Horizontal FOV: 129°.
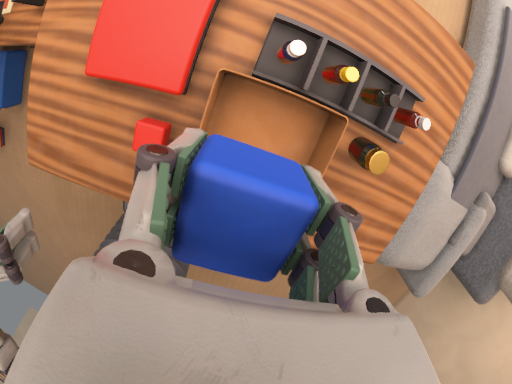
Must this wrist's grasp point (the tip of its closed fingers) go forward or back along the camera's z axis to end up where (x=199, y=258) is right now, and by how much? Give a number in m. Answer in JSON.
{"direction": "back", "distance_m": 0.021}

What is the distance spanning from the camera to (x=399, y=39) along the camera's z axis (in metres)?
0.336

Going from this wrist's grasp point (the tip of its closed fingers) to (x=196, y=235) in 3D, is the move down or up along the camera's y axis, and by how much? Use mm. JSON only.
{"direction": "down", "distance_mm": 18}

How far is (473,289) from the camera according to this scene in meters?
1.024

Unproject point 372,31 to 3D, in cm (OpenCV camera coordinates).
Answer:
(23.4, -32.2, 33.3)

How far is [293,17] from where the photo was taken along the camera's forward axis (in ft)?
1.068

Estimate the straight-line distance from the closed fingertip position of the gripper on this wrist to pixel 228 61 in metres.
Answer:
0.336

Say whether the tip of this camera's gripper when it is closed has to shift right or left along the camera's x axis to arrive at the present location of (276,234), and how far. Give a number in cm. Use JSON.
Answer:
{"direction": "right", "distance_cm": 1.7}

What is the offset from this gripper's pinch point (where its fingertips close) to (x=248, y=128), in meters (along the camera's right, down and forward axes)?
(-0.006, -0.123, 0.291)

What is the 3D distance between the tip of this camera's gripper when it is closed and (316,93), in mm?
340

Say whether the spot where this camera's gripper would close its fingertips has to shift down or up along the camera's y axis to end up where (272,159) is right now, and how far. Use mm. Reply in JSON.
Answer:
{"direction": "up", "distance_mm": 20}

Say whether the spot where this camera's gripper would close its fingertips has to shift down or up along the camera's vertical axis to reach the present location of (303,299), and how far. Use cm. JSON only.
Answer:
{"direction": "down", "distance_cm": 4.2}

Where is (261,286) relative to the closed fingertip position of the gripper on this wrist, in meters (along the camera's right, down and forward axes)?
(0.054, 0.796, 1.676)

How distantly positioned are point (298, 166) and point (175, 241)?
77 millimetres

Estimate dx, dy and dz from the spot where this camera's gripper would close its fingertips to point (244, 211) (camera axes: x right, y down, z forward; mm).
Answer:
(3, 6, -34)

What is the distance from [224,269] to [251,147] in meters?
0.067

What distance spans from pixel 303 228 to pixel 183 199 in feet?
0.180

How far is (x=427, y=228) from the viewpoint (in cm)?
111.2

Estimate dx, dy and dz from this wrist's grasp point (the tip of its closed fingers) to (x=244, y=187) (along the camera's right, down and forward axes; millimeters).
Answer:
(3, -4, -39)

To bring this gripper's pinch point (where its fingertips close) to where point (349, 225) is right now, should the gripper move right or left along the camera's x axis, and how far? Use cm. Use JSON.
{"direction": "right", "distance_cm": 4.6}
